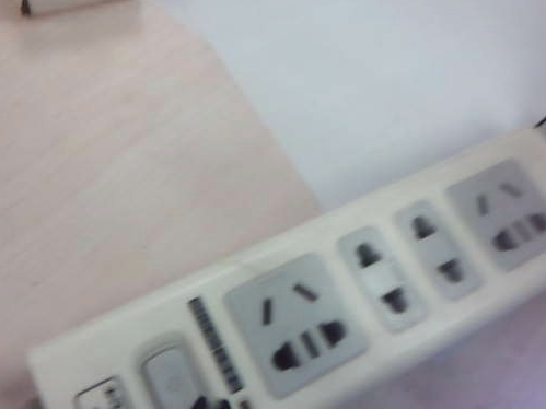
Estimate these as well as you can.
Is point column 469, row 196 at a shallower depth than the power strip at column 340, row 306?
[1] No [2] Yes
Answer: 1
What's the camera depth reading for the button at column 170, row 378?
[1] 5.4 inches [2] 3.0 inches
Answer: 1
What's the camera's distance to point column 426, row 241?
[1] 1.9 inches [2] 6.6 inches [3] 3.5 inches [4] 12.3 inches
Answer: 2
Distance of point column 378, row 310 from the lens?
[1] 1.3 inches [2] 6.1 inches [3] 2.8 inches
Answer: 2
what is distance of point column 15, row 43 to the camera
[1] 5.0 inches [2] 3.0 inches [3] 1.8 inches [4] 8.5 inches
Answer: 4
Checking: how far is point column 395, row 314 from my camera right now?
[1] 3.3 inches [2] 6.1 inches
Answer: 2
